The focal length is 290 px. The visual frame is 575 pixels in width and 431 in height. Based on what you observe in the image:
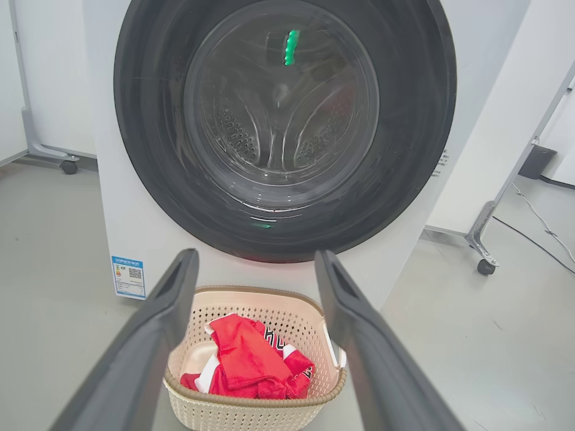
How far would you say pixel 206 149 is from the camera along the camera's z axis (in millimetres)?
424

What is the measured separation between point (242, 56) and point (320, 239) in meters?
0.274

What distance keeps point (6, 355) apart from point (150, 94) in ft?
1.505

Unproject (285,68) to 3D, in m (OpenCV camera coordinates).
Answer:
(-0.003, -0.192, 0.388)

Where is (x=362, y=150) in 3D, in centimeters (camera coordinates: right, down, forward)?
(10.4, -8.9, 41.7)

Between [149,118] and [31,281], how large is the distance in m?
0.448

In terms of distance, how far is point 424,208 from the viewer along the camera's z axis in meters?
0.451

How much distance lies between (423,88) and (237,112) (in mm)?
235

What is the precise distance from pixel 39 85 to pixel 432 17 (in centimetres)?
115.2

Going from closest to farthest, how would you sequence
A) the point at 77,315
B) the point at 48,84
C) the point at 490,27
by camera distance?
1. the point at 490,27
2. the point at 77,315
3. the point at 48,84

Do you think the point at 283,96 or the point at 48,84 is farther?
the point at 48,84

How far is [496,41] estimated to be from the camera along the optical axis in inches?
14.39

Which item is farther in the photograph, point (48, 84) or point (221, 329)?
point (48, 84)

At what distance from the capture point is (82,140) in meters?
0.986

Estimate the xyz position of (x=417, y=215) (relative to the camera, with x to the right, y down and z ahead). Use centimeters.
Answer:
(19.6, 0.1, 45.7)

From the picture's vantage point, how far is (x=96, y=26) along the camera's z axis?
0.319 metres

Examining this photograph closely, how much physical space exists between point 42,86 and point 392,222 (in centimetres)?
115.8

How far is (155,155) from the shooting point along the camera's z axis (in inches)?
14.81

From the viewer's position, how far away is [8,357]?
1.294 ft

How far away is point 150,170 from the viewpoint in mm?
380

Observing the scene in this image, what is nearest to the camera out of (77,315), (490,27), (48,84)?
(490,27)

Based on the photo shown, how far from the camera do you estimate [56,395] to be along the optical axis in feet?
1.242

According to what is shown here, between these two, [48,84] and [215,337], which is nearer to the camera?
[215,337]
